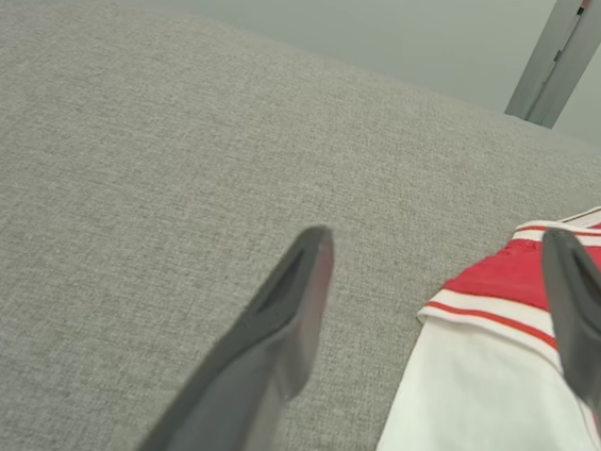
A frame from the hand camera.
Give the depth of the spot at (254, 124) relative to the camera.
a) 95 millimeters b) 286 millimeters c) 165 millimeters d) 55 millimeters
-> b
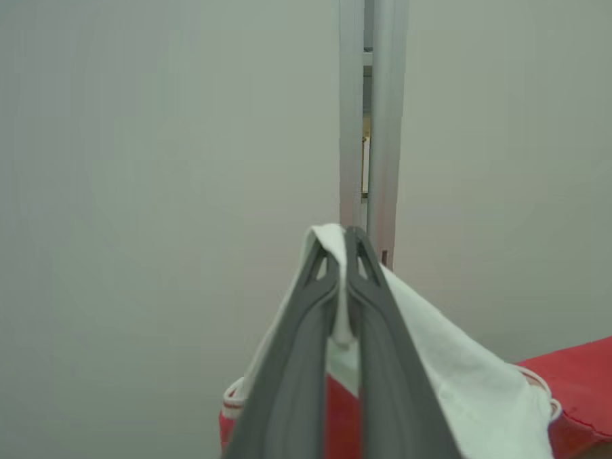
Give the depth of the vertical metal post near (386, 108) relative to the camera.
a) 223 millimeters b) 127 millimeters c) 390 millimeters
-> c
